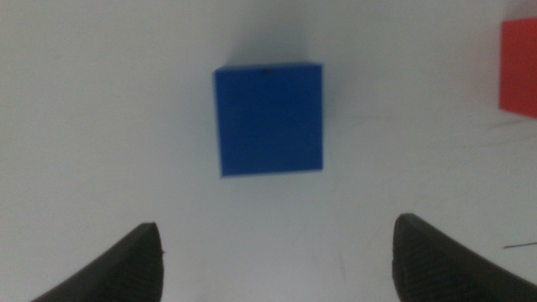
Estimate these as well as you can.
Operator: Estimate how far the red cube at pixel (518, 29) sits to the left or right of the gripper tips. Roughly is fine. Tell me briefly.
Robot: From here, 0.13 m right.
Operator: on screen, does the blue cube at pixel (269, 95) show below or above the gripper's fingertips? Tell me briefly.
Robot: In the picture, the blue cube at pixel (269, 95) is above the gripper's fingertips.
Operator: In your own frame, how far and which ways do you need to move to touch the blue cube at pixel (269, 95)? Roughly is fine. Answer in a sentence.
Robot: The fingertips need to go 0.00 m left, 0.03 m up and 0.07 m forward.
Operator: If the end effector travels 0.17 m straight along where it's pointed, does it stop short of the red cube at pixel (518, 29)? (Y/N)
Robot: N
